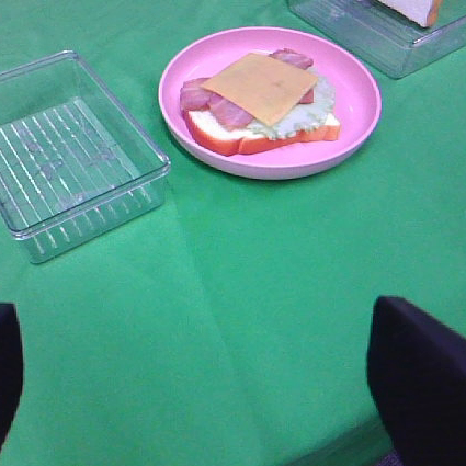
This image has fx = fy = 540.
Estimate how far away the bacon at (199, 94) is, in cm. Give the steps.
Real size ≈ 3.0 cm
Edges: (180, 94), (211, 94)
Size in the image = 211 - 180 = 31 px
Distance from the camera = focal length * real size / size in the image = 540 * 3.0 / 31 = 52.3 cm
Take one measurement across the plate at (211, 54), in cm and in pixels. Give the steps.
Real size ≈ 20.9 cm
Edges: (159, 103), (381, 103)
Size in the image = 381 - 159 = 222 px
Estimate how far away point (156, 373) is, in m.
0.370
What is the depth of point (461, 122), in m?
0.536
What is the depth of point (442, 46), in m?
0.584
